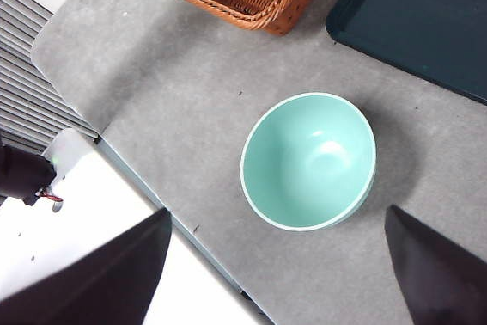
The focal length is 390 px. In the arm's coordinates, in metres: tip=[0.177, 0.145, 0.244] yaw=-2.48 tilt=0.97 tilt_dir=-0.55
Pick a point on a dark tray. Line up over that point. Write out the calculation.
Dark tray: pixel (446, 3)
Going straight down, the gripper lands at: (410, 294)
Error right in the picture ≈ 0.077 m
Error up in the picture ≈ 0.253 m
Picture right, in the arm's axes = (cos(yaw), sin(yaw)) = (cos(-2.48), sin(-2.48)) = (-0.789, -0.614)
Picture up, in the arm's axes = (-sin(yaw), cos(yaw)) = (0.614, -0.789)
Move = error right × picture right + error up × picture up = 0.077 × (-0.789, -0.614) + 0.253 × (0.614, -0.789) = (0.095, -0.247) m
Goal = tip + move = (0.177, 0.145) + (0.095, -0.247) = (0.272, -0.102) m
Length of the move = √(0.095² + (-0.247)²) = 0.265 m
Lined up before the move (within 0.02 m)? 0.265 ≥ 0.02, so no
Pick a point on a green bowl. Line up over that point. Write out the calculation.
Green bowl: pixel (308, 159)
Going straight down, the gripper lands at: (410, 294)
Error right in the picture ≈ -0.073 m
Error up in the picture ≈ 0.121 m
Picture right, in the arm's axes = (cos(yaw), sin(yaw)) = (cos(-2.48), sin(-2.48)) = (-0.789, -0.614)
Picture up, in the arm's axes = (-sin(yaw), cos(yaw)) = (0.614, -0.789)
Move = error right × picture right + error up × picture up = -0.073 × (-0.789, -0.614) + 0.121 × (0.614, -0.789) = (0.132, -0.051) m
Goal = tip + move = (0.177, 0.145) + (0.132, -0.051) = (0.309, 0.094) m
Length of the move = √(0.132² + (-0.051)²) = 0.142 m
Lined up before the move (within 0.02 m)? 0.142 ≥ 0.02, so no
